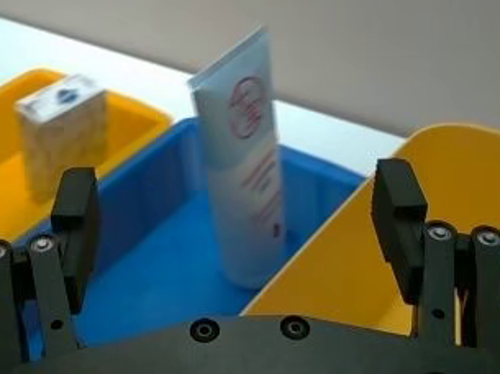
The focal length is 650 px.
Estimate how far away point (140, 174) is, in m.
0.472
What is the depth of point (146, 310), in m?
0.435
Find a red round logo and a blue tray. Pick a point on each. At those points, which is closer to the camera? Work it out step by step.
Red round logo: pixel (246, 99), depth: about 36.7 cm
Blue tray: pixel (159, 271), depth: about 46.4 cm
Comparison: 36.7 < 46.4
Closer: red round logo
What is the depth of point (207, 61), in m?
0.685
